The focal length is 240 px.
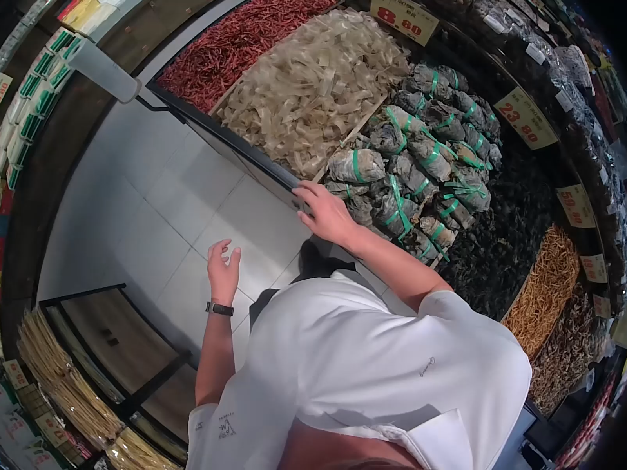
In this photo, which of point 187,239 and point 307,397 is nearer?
point 307,397

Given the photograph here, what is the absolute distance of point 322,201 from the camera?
0.483 metres

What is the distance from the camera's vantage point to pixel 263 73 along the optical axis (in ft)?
1.793

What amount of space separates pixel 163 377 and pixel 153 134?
1.747 meters

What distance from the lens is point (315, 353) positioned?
0.851 feet

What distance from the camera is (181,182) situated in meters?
1.561

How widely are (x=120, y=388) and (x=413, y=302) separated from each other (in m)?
1.460

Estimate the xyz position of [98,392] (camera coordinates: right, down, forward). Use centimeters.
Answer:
(-109.9, 83.4, 65.6)

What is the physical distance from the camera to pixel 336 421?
0.167m

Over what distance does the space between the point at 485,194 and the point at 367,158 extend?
0.322 meters

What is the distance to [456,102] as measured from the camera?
50.2 cm

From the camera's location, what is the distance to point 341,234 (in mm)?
471

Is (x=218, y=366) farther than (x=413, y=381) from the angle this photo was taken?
Yes

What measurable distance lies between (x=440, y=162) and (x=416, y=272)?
0.266 metres

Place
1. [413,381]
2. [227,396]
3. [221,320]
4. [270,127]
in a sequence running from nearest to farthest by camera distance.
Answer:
[413,381] < [227,396] < [221,320] < [270,127]

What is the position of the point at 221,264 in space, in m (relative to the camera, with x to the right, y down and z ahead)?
(-0.203, 0.066, 0.506)

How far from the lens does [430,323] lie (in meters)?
0.237

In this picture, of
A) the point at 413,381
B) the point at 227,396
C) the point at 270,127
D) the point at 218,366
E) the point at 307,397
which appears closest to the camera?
the point at 413,381

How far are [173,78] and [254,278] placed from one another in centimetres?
122.1

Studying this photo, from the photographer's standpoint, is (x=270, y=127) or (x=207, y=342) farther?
(x=270, y=127)

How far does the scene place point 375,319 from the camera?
27.5 cm

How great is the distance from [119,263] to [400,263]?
6.839 ft

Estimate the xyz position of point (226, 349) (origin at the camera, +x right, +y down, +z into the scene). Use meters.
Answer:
(-0.180, 0.245, 0.446)
